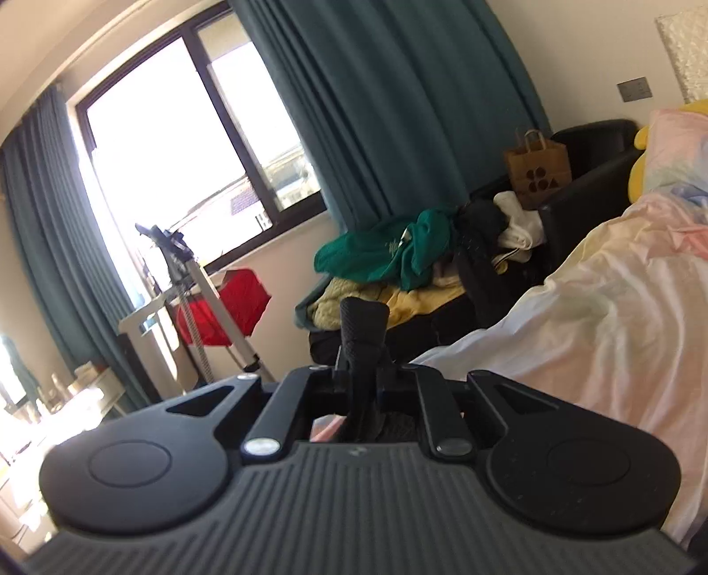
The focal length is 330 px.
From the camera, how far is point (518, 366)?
1.253 feet

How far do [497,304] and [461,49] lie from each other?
137.9cm

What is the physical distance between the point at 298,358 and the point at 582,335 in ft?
4.957

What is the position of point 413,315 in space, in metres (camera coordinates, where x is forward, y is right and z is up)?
(1.099, 0.175, -0.133)

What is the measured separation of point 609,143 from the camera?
42.05 inches

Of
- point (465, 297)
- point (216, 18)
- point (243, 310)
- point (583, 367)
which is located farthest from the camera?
point (216, 18)

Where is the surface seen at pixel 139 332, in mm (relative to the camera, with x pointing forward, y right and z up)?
(852, -688, -176)

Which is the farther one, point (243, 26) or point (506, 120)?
point (506, 120)

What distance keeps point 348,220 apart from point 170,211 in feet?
3.514

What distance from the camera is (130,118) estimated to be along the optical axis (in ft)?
4.963

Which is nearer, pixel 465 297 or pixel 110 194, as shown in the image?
pixel 465 297

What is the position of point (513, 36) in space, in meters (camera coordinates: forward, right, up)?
(1.355, 0.860, 1.346)

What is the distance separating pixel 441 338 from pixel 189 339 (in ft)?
3.146

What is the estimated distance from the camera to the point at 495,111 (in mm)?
1512

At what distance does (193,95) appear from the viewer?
152.3cm

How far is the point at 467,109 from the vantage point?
4.909 ft

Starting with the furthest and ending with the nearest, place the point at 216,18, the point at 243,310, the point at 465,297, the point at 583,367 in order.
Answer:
the point at 216,18, the point at 243,310, the point at 465,297, the point at 583,367

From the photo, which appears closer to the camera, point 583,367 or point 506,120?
point 583,367

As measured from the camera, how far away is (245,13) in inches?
48.21

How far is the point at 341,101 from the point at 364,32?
451 millimetres

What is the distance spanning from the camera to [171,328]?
1.089 meters

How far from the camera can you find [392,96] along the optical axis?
1435 mm

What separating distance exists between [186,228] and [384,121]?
1231 mm
